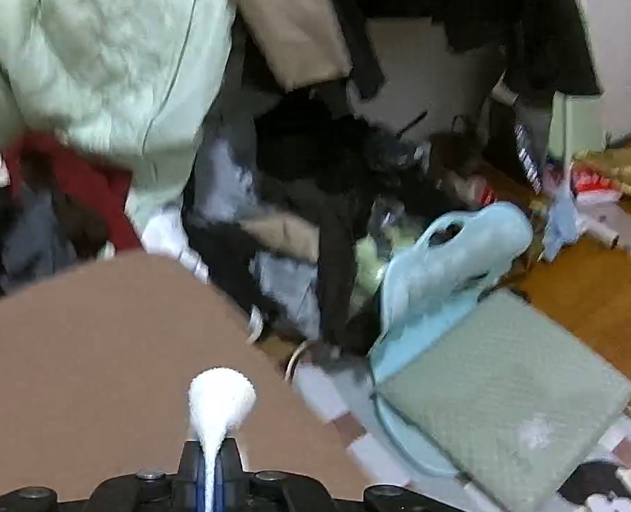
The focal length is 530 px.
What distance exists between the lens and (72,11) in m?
0.58

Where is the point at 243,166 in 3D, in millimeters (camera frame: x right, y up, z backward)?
(-120, 154, -897)

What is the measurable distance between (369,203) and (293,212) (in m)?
0.15

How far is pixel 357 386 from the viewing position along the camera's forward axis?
910mm

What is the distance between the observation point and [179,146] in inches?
28.13

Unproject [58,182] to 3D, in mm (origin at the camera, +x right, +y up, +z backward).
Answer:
(-379, 121, -729)

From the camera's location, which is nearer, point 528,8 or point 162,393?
point 162,393

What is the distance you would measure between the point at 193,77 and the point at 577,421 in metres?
0.78

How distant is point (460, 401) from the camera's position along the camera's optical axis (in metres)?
0.84

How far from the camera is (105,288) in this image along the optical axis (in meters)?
0.41

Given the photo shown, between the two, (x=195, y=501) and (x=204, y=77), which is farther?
(x=204, y=77)

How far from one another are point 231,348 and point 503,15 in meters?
0.87

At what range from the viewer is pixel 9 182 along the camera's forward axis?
0.70 m

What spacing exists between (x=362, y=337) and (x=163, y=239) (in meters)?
0.36

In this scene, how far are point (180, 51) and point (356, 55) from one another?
25.9 cm

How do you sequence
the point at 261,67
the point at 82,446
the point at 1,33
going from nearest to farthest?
the point at 82,446
the point at 1,33
the point at 261,67

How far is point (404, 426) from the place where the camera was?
0.85m

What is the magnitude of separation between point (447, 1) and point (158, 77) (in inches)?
20.68

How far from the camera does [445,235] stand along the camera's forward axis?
861 millimetres

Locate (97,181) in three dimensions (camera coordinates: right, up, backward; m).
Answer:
(-0.312, 0.116, -0.726)

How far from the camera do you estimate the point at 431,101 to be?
3.487ft

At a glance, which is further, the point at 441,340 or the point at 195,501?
the point at 441,340

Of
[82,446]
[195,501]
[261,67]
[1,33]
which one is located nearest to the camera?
[195,501]
